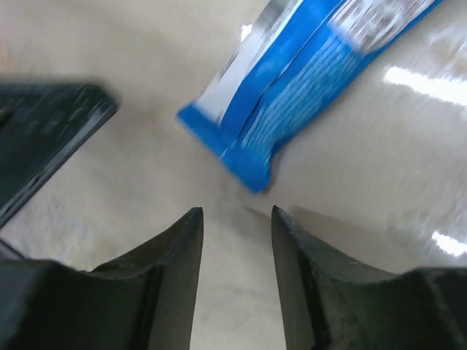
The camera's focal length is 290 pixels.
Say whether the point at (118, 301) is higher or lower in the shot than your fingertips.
lower
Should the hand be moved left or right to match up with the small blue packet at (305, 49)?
right
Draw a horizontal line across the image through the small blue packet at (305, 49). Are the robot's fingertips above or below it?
below
